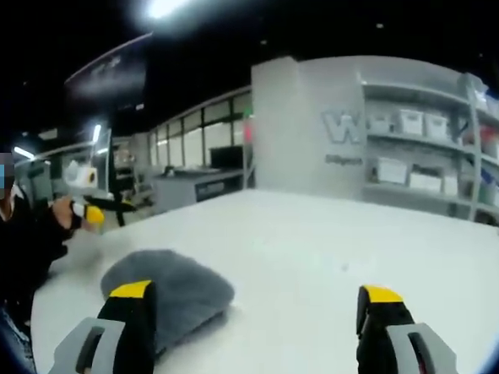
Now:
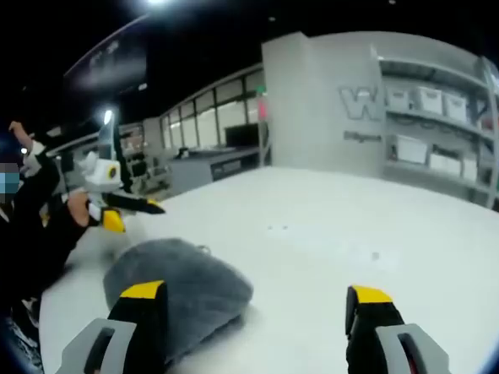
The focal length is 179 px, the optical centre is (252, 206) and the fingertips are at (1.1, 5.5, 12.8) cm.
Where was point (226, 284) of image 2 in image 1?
[211, 283]
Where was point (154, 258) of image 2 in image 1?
[142, 264]
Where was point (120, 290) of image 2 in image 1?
[109, 290]
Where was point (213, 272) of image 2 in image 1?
[198, 274]
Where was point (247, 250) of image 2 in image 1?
[230, 261]
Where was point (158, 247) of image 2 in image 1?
[145, 256]
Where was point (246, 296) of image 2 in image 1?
[229, 294]
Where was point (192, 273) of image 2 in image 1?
[178, 275]
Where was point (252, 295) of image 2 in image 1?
[234, 295]
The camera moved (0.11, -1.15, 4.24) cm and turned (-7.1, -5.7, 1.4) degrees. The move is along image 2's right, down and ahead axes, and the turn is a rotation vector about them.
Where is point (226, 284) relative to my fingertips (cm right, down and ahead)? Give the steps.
Match in image 1: (211, 283)
Lens distortion: too large to triangulate
Depth: about 18.4 cm
Right of the camera: about -3.0 cm
Down from the camera: about 8.7 cm
From the fingertips = (right, down, depth) - fingertips = (-3.0, 8.7, 18.4) - (1.1, 5.5, 12.8) = (-4.1, 3.2, 5.6) cm
Between the fingers? no
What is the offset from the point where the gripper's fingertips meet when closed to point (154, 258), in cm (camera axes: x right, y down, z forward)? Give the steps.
Match in image 1: (142, 264)
Lens distortion: too large to triangulate
Depth: about 21.3 cm
Right of the camera: about -13.5 cm
Down from the camera: about 7.3 cm
From the fingertips = (right, down, depth) - fingertips = (-13.5, 7.3, 21.3) - (1.1, 5.5, 12.8) = (-14.6, 1.8, 8.5) cm
Between the fingers? no
